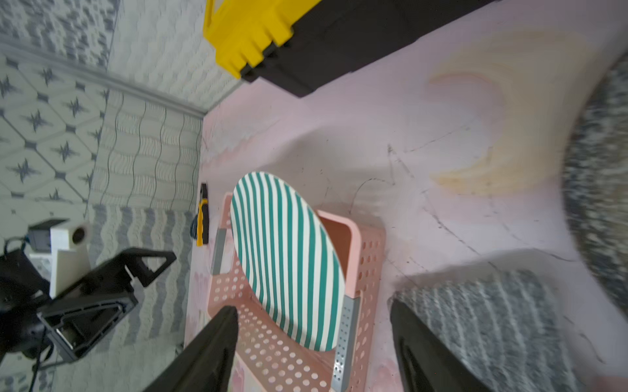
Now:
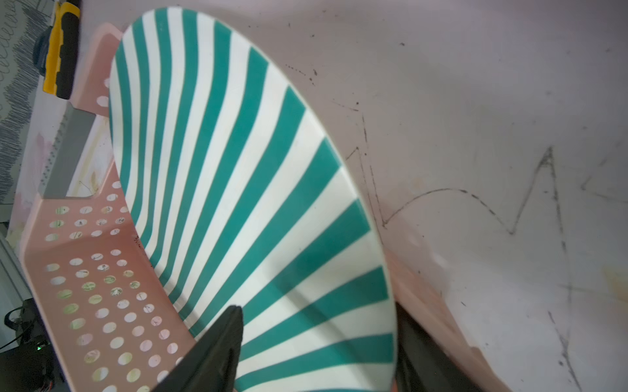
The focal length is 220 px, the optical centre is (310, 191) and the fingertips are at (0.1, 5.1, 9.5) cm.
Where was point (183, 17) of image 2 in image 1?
[249, 175]
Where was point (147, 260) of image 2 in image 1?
[258, 303]
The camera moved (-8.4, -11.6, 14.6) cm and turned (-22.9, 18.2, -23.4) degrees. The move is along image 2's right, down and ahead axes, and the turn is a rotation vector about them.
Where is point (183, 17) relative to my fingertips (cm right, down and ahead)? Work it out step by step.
Same point in image 1: (249, 175)
Lens distortion: small
Corrected for the turn = (249, 175) rotated by (22.9, -18.2, 23.4) degrees = (185, 19)
Shift in x = 185 - 183 = 2 px, too small to triangulate
Estimated depth ≈ 8.6 cm
Right of the camera ≈ -5.0 cm
Down from the camera ≈ -6.4 cm
From the fingertips = (right, down, depth) - fingertips = (-5.0, -6.4, 8.6) - (0.1, 5.1, 9.5) = (-5.1, -11.5, -0.9) cm
If I closed now, would that point be between the fingertips? no
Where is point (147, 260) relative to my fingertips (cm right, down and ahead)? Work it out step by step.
Same point in image 1: (258, 303)
Lens distortion: small, but non-square pixels can throw off triangulation
Estimated depth ≈ 22.1 cm
Right of the camera ≈ -16.5 cm
Down from the camera ≈ 6.5 cm
From the fingertips = (right, down, depth) - fingertips = (-16.5, 6.5, 22.1) - (0.1, 5.1, 9.5) = (-16.6, 1.4, 12.6) cm
If I closed now, would that point be between the fingertips? no
